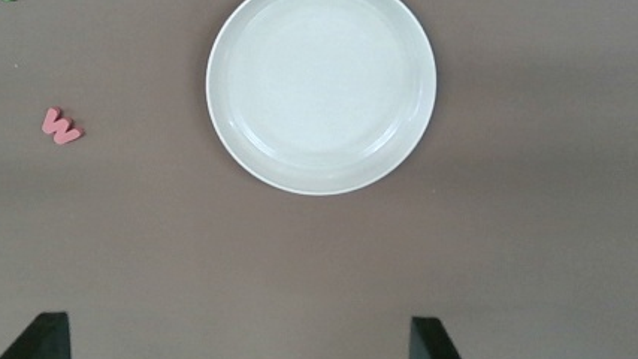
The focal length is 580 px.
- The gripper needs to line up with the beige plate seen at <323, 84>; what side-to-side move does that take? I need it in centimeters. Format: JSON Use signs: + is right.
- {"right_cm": 5.0}
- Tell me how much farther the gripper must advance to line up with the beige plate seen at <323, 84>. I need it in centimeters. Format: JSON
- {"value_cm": 36.4}
